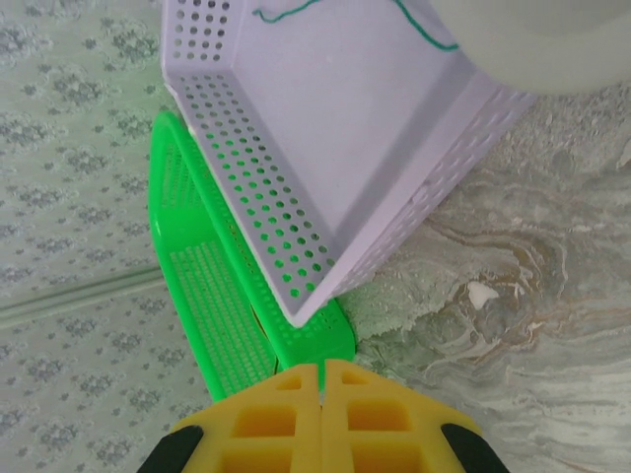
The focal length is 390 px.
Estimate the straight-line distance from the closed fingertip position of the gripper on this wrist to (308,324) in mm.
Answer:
254

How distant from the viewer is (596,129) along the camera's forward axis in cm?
18.2

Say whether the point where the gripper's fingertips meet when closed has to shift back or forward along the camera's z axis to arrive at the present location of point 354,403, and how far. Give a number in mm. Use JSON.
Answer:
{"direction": "back", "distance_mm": 22}

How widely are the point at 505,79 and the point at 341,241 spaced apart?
257 millimetres

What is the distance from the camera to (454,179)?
230 millimetres

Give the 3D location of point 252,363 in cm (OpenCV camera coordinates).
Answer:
(-8.8, 17.4, 53.0)

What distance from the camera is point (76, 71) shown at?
0.436 m

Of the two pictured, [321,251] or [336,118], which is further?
[321,251]

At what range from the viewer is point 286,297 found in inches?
12.37

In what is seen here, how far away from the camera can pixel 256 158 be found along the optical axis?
395mm

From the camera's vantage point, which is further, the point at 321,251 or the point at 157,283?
the point at 157,283

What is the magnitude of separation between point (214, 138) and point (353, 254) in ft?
0.789

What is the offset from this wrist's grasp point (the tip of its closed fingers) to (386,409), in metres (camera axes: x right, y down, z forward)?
(0.012, -0.003, -0.022)

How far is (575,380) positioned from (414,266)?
0.403ft

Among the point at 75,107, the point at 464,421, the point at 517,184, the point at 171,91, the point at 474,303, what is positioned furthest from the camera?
the point at 75,107

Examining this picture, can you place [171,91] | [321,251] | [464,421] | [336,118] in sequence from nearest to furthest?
1. [464,421]
2. [336,118]
3. [321,251]
4. [171,91]

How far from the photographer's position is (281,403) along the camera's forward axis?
72mm

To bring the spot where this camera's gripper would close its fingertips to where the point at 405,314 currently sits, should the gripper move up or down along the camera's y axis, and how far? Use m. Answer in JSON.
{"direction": "down", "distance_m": 0.029}

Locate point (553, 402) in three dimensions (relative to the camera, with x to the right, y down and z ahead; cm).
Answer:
(14.2, 10.0, 22.9)

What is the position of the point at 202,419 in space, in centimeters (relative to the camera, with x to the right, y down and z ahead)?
(-2.0, 3.2, 6.7)

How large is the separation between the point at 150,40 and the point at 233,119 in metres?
0.152

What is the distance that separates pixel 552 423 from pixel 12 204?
66.0cm

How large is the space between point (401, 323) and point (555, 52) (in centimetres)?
25.6

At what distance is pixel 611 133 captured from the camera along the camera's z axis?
0.177m

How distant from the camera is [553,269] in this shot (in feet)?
0.697

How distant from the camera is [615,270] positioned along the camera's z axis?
188 millimetres

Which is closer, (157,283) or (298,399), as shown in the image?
(298,399)
